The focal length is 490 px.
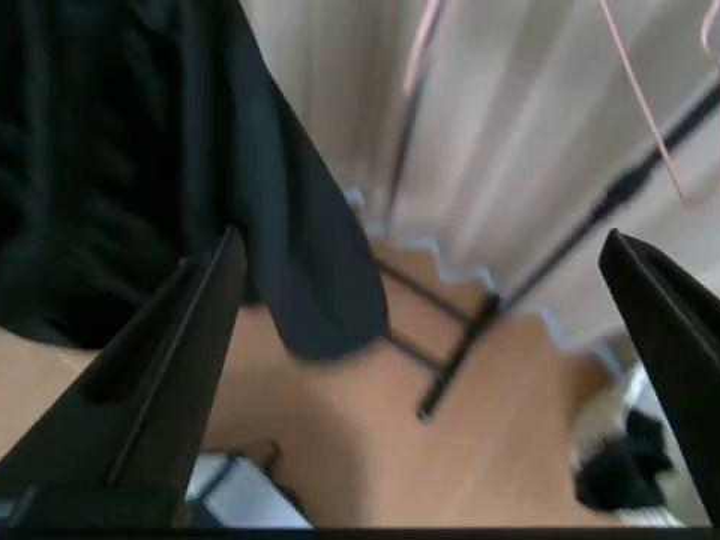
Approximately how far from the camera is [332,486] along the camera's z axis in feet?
3.813

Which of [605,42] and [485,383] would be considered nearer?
[605,42]

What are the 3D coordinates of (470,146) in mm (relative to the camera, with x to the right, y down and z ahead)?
(231, -256, 996)

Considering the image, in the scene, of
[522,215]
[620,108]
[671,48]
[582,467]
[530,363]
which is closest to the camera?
[671,48]

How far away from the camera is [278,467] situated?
3.854 feet

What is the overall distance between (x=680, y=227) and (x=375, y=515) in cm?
89.6

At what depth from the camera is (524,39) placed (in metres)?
0.711

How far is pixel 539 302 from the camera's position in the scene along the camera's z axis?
1.338m

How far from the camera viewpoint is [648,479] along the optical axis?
88.1 centimetres

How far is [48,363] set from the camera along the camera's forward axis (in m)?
1.268

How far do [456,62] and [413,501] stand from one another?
96.6 centimetres

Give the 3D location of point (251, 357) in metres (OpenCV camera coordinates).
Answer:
(-0.276, 0.227, 1.283)

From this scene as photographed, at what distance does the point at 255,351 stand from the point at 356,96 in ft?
2.244

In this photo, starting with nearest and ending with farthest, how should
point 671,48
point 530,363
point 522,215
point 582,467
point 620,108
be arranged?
point 671,48
point 620,108
point 582,467
point 522,215
point 530,363

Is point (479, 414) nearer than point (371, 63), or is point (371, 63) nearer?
point (371, 63)

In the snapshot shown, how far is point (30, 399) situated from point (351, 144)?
99.8cm

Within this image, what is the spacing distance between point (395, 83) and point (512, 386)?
82.5 cm

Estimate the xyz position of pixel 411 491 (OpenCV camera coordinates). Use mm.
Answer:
(128, 532, 1164)

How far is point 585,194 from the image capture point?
85.8 cm

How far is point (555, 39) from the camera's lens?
65.4cm

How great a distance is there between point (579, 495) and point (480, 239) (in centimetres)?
59.6

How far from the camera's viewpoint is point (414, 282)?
4.529 ft

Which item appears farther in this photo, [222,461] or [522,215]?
[522,215]
